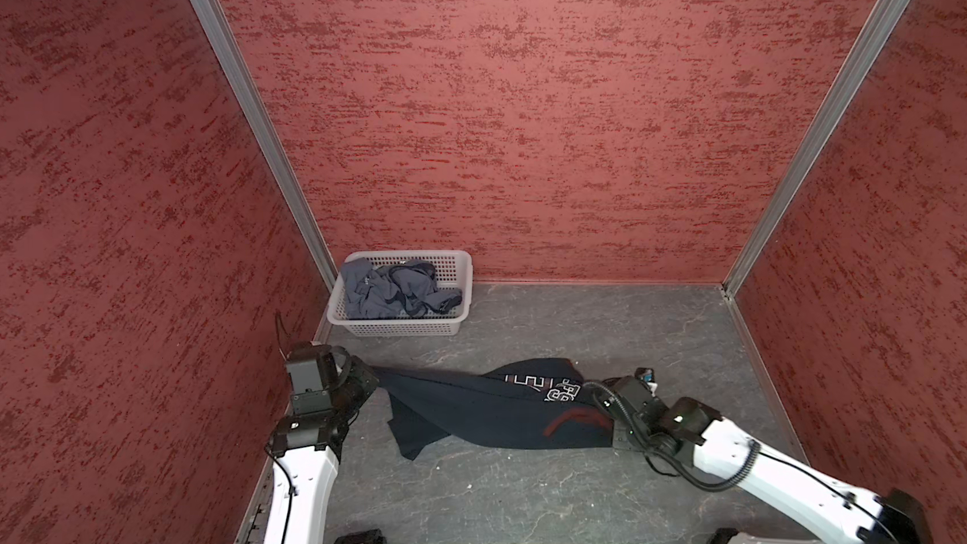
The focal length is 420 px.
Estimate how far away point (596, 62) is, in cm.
80.8
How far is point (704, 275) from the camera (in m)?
1.266
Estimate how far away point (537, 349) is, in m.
1.089
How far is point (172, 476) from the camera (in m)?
0.679
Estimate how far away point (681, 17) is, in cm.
75.3
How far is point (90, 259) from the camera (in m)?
0.550
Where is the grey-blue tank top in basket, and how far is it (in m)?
(370, 288), 1.108 m
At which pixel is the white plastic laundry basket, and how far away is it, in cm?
(453, 269), 120.4 cm
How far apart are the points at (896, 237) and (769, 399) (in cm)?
44.9
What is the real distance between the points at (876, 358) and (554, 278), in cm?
76.7
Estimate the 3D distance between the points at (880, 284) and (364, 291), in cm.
113.0
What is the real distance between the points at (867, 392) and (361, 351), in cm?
111.9
